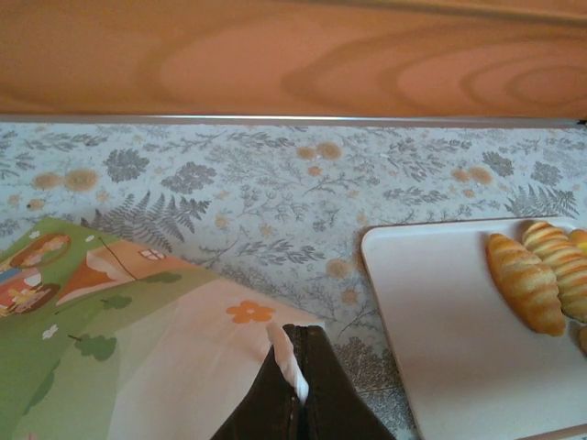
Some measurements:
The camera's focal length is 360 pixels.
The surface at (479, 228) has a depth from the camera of 52.0 centimetres.
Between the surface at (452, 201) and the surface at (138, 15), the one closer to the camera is the surface at (138, 15).
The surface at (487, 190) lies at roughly 57.8 centimetres from the camera.
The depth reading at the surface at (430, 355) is 39.8 centimetres.
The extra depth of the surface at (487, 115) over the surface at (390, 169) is 15.4 centimetres.
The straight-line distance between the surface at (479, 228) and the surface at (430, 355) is 21.9 centimetres.
